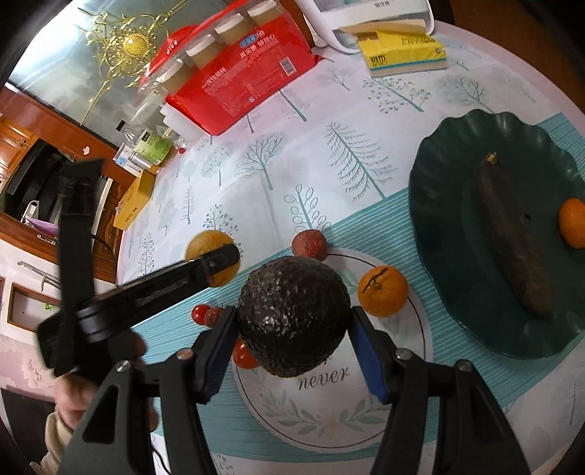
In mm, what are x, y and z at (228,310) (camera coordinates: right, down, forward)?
(-33, 30, 109)

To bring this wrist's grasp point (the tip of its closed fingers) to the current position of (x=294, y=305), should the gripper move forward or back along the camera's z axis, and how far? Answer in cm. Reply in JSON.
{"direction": "back", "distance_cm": 3.2}

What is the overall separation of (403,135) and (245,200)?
0.705ft

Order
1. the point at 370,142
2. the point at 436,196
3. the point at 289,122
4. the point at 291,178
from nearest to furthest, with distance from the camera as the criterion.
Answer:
the point at 436,196 < the point at 370,142 < the point at 291,178 < the point at 289,122

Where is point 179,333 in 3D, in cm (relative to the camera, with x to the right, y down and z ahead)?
(-16.5, 11.8, 27.9)

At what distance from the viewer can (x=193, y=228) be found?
333 millimetres

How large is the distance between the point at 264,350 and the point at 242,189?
249mm

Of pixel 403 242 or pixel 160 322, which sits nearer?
pixel 403 242

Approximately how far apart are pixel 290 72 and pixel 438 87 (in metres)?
0.277

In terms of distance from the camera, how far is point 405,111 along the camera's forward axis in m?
0.211

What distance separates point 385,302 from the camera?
14.4 centimetres

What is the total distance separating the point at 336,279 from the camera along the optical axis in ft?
0.368

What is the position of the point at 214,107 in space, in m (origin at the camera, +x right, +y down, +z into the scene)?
(-0.148, -0.270, 0.335)

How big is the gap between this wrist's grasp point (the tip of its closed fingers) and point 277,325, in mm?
34

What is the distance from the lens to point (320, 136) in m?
0.263

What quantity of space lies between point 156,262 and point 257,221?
0.813ft

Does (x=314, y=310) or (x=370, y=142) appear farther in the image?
(x=370, y=142)

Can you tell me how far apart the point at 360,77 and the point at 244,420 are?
1.645 ft

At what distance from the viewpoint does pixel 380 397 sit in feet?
0.208

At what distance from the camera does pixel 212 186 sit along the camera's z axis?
344mm

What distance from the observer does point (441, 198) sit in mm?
155

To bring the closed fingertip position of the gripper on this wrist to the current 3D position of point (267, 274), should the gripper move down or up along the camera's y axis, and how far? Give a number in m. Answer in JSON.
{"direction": "up", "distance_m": 0.025}

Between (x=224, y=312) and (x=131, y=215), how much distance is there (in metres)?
0.603

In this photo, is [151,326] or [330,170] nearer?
[330,170]

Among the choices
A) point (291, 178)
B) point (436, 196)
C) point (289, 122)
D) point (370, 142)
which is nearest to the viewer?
point (436, 196)

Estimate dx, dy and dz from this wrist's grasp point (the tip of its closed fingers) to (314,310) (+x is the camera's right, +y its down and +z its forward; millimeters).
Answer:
(8, -10, -31)

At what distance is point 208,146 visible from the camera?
0.412 meters
